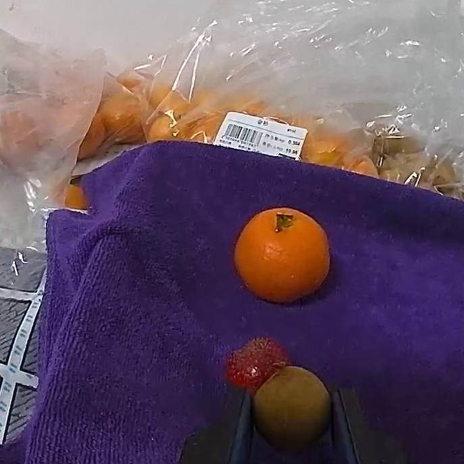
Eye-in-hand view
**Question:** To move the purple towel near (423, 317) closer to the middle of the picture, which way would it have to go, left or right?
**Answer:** left

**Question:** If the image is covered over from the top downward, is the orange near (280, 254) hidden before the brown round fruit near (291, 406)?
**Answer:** yes

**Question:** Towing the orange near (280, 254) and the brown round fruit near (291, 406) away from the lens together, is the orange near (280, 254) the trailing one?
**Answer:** no

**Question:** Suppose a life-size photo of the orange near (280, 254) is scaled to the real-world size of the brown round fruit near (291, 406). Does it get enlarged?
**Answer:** no

